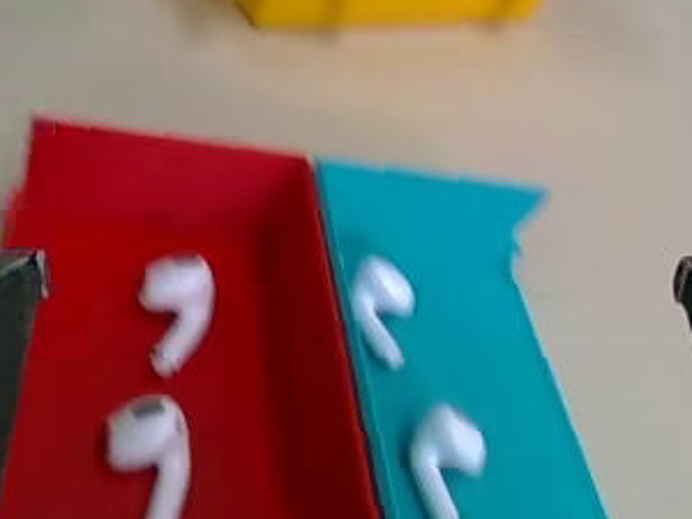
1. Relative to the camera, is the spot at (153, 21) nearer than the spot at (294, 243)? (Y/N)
N
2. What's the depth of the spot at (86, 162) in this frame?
approx. 237 millimeters
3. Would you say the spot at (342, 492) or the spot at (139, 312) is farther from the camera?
the spot at (139, 312)
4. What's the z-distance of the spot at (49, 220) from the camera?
approx. 245 millimeters
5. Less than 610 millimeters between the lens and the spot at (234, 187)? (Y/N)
Y
